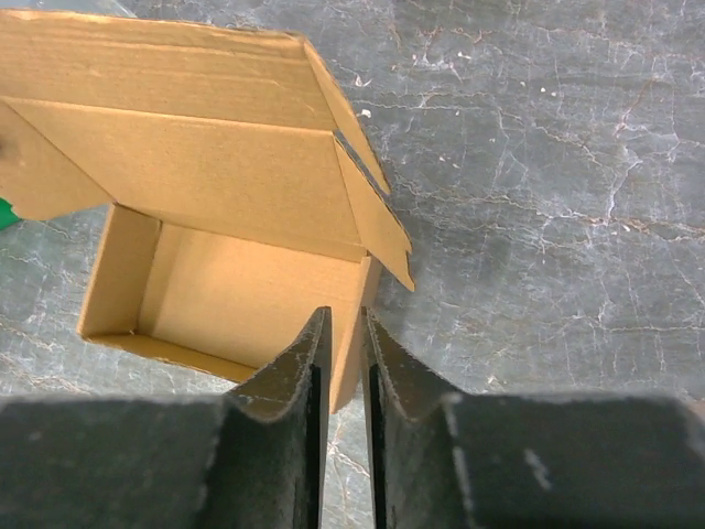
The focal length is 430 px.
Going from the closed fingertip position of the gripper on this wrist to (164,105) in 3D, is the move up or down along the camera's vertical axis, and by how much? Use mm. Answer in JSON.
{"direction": "up", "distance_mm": 80}

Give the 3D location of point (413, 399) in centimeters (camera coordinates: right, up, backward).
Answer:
(1.1, -2.3, -7.5)

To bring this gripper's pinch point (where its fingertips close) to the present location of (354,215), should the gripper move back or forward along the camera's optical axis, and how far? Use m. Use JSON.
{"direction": "forward", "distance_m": 0.067}

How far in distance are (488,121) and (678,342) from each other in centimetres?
17.3

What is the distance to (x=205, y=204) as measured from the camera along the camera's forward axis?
0.251m

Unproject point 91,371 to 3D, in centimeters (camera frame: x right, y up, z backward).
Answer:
(-20.3, -8.4, -33.5)

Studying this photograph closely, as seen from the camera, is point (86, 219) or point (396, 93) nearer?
point (396, 93)

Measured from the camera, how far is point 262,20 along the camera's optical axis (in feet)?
1.103

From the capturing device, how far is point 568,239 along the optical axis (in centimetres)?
26.3

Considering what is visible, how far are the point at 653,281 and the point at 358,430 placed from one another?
0.200 m

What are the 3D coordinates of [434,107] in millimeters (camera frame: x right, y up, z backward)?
(57, 108, -294)

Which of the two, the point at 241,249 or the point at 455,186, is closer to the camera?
the point at 455,186

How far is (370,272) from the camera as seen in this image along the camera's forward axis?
25.4 cm

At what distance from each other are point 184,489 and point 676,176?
311 mm

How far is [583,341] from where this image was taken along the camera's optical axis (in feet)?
0.835

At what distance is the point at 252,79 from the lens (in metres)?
0.138

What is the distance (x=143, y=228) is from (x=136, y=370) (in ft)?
0.356

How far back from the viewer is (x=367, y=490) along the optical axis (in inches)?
10.78

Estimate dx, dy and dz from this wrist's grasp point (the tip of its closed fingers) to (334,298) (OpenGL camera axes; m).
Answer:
(-0.009, -0.004, -0.144)

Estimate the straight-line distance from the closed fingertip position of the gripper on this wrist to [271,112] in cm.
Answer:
7.7

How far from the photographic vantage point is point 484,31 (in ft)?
0.957

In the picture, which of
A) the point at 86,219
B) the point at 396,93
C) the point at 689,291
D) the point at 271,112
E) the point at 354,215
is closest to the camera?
the point at 271,112

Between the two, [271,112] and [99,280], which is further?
[99,280]

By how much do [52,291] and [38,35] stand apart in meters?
0.273

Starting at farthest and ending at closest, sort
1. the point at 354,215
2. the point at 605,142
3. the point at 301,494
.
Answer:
1. the point at 605,142
2. the point at 354,215
3. the point at 301,494

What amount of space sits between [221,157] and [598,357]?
236mm

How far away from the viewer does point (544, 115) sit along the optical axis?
0.276 m
